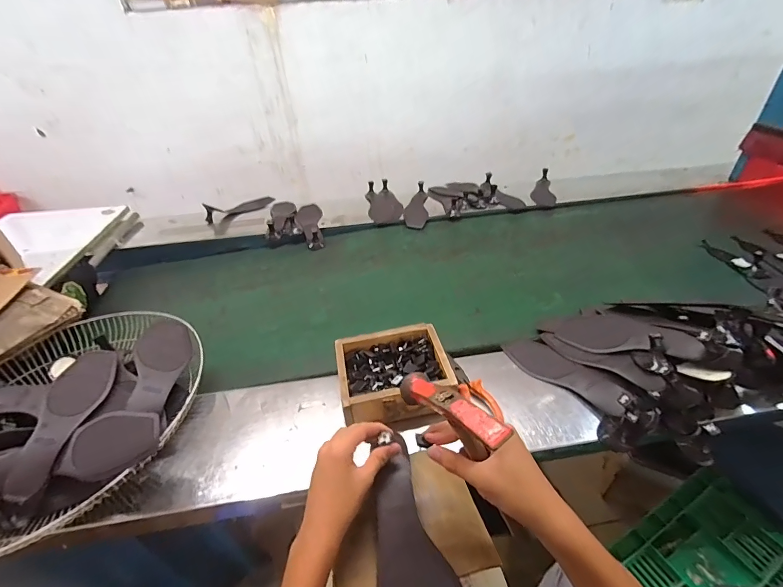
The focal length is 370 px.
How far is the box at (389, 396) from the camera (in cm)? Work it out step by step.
Endpoints: (339, 386), (451, 365)
True size ≈ 19.4 cm
Size in the image = √((451 − 339)² + (386 − 365)²) = 114 px
Distance = focal length × true size / size in the image = 370 × 19.4 / 114 = 63.0 cm
